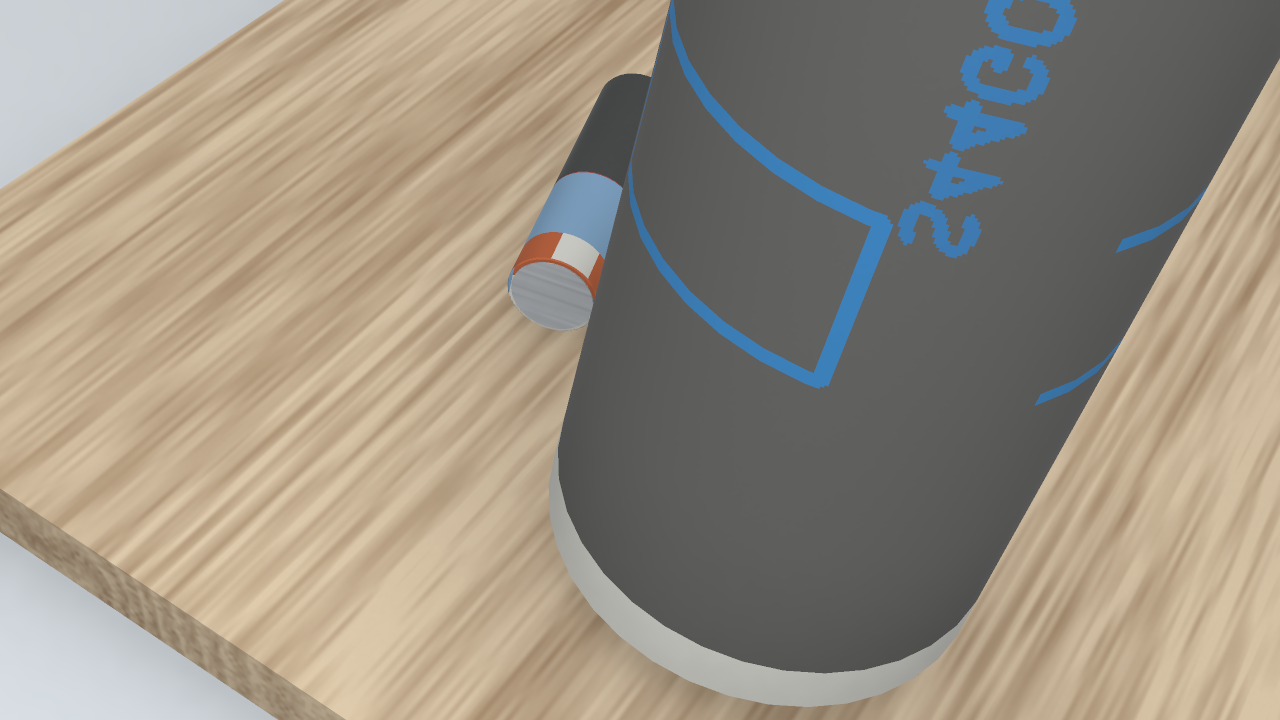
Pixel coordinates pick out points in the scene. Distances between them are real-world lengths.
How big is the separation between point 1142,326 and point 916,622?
10.3 centimetres

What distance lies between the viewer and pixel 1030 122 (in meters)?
0.167

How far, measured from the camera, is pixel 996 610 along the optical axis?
262mm

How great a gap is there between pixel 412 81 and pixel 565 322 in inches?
2.45

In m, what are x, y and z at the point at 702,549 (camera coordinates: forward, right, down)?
(0.219, 0.007, 0.023)

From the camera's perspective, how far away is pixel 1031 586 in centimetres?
26.6

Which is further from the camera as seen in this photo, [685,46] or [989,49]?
[685,46]

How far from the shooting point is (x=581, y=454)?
23.3 cm

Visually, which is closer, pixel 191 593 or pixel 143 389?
pixel 191 593

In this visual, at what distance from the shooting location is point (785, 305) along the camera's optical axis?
19.0cm

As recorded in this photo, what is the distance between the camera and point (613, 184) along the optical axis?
287 mm

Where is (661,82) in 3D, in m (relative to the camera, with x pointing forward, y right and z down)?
(0.197, 0.002, -0.030)

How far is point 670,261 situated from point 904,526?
41mm

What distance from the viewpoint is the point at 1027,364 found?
19.3 cm

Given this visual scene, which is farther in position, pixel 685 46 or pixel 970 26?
pixel 685 46

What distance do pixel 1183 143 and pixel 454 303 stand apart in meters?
0.134

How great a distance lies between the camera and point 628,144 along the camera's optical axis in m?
0.294

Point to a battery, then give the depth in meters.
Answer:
(580,213), 0.280 meters
